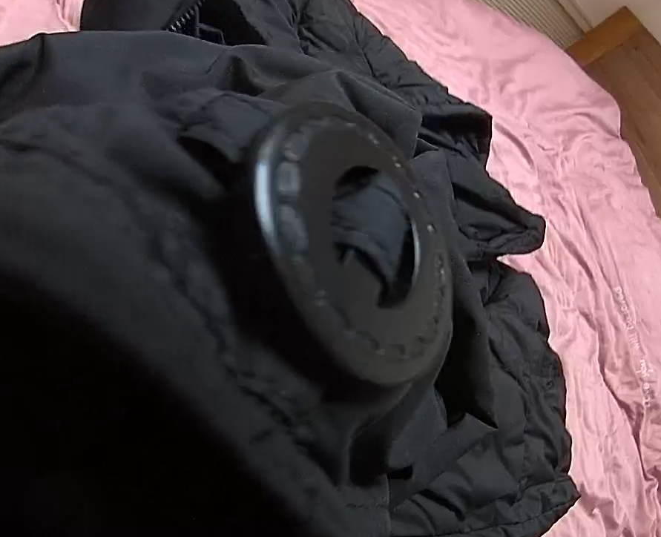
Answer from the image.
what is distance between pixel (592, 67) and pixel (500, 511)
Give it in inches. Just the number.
64.2

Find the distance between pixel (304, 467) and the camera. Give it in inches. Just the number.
2.4

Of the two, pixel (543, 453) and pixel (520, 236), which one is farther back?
pixel (520, 236)

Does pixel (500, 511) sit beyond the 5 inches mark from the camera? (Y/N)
Y

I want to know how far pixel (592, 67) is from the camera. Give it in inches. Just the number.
52.2

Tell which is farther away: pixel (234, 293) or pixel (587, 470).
pixel (587, 470)

